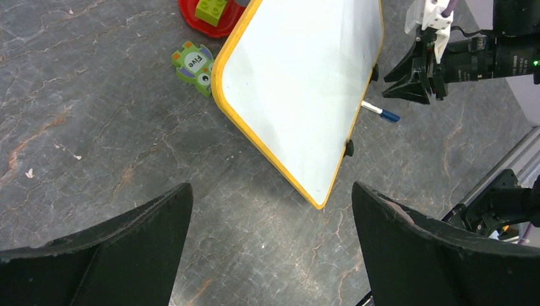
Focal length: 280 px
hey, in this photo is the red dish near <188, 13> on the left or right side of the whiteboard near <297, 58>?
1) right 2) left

2

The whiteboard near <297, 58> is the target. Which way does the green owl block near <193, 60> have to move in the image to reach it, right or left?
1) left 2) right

2

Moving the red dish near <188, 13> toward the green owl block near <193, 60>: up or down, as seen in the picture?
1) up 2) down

2

